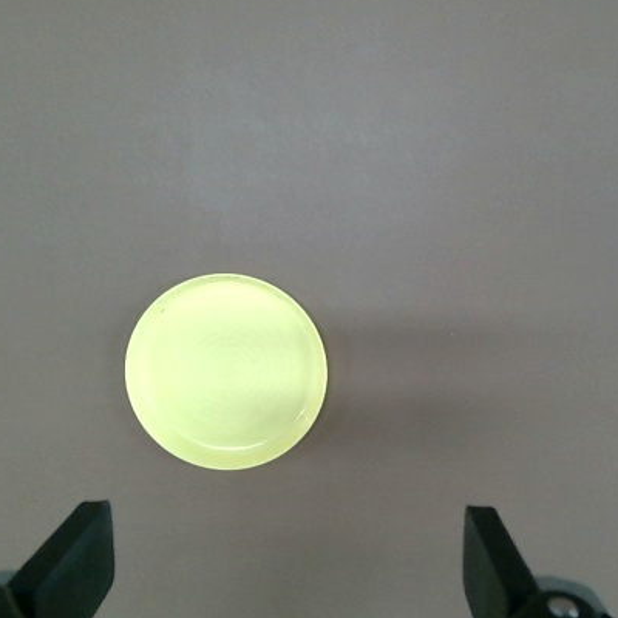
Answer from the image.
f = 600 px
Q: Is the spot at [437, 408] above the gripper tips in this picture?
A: yes
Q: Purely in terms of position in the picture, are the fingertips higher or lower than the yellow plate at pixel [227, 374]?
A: lower
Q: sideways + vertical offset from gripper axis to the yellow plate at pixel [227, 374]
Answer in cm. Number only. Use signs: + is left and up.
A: +8.5, -5.7
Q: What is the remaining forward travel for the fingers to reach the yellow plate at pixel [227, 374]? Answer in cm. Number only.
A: 39.8
